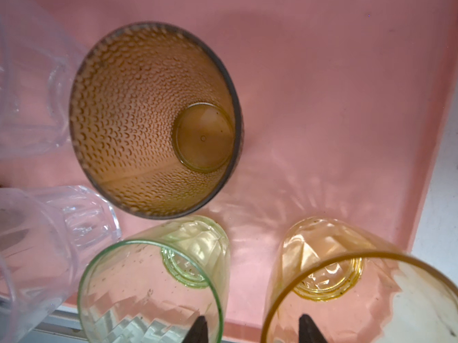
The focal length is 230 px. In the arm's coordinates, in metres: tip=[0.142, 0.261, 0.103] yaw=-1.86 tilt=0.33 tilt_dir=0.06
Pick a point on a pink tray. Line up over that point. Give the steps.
Pink tray: at (343, 65)
Where the gripper would land: (260, 247)
Gap right in the image ≈ 0.056 m
Gap up in the image ≈ 0.122 m
Image right, in the arm's axes = (cos(yaw), sin(yaw)) = (cos(-1.86), sin(-1.86)) = (-0.285, -0.958)
Image up, in the arm's axes = (-sin(yaw), cos(yaw)) = (0.958, -0.285)
Move = gap right × image right + gap up × image up = 0.056 × (-0.285, -0.958) + 0.122 × (0.958, -0.285) = (0.101, -0.088) m
Target = tip + move = (0.142, 0.261) + (0.101, -0.088) = (0.243, 0.173) m
Distance to move = √(0.101² + (-0.088)²) = 0.134 m
Lined up before moving (within 0.02 m)? 0.134 ≥ 0.02, so no
